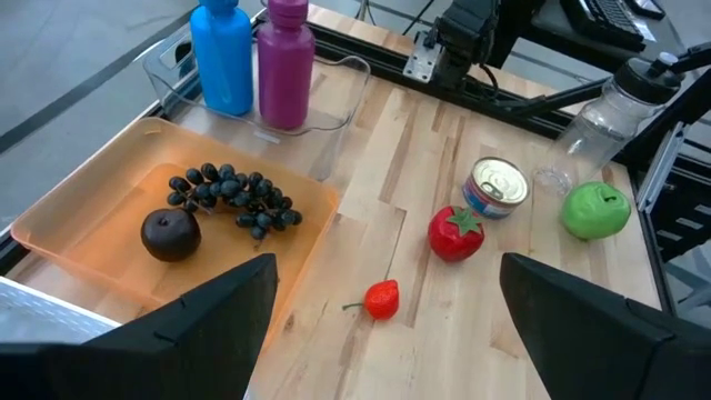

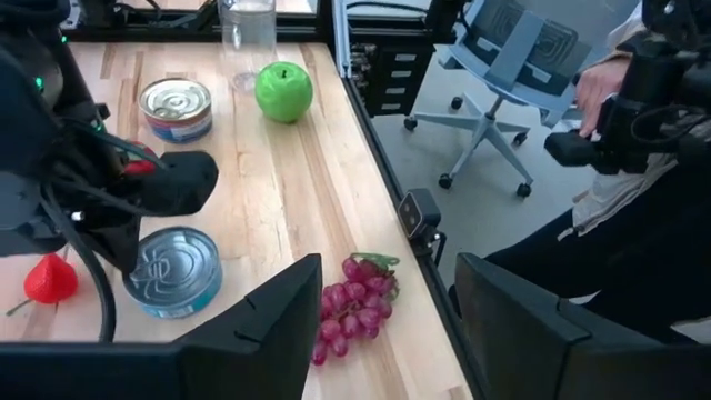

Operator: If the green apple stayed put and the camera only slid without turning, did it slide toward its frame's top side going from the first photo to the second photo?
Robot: no
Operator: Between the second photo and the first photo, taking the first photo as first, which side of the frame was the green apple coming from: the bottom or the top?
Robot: the bottom
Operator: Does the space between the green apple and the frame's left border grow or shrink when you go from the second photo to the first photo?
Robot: grow
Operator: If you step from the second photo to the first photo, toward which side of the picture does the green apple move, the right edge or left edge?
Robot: right edge
